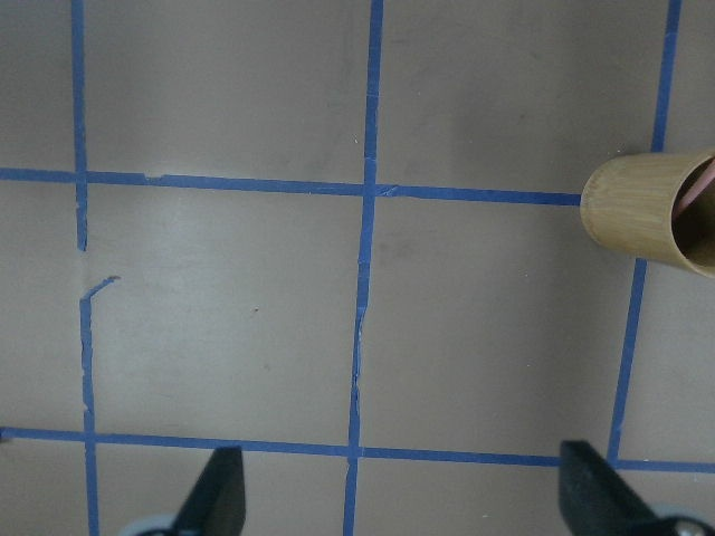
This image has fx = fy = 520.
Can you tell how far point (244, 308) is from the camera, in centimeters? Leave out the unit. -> 45.7
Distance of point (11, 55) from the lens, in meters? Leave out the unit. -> 0.423
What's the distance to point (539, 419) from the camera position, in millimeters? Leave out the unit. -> 471
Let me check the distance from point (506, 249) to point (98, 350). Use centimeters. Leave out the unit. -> 37.3
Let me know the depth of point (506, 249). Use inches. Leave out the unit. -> 17.5
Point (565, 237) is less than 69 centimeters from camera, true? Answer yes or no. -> Yes
